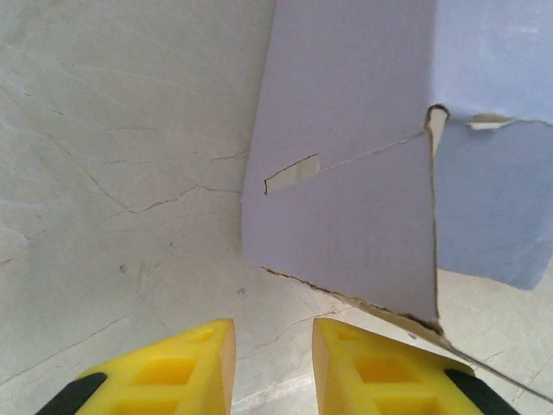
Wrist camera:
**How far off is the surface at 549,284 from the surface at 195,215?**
Roughly 241 mm.

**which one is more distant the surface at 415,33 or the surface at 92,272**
The surface at 92,272.

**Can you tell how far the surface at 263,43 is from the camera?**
Roughly 196 mm.

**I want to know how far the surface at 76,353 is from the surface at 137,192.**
Roughly 81 mm.

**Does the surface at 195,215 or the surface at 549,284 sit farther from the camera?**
The surface at 549,284.

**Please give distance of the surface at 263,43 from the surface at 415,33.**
Roughly 152 mm.

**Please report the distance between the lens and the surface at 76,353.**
Roughly 158 mm.

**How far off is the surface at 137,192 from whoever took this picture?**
Roughly 172 mm.

